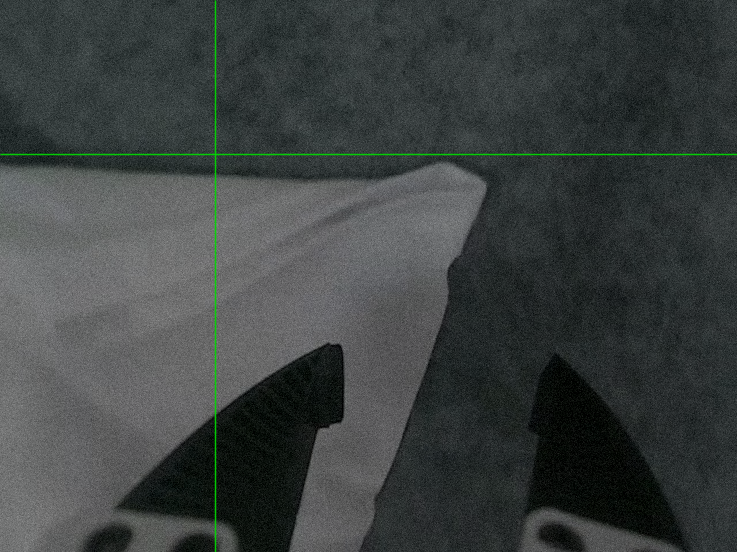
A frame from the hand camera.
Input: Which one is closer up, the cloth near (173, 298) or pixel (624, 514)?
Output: pixel (624, 514)
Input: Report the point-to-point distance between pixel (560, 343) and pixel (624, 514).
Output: 78 millimeters
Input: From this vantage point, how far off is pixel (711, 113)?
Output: 151 millimeters
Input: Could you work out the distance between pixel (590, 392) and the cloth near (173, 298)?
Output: 102 millimeters
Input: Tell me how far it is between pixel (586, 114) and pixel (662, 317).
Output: 65 millimeters
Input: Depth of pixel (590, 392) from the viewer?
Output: 107 millimeters
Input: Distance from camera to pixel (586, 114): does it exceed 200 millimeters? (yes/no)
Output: no
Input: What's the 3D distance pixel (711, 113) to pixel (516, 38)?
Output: 62 millimeters
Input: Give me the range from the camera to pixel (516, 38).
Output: 141 millimeters
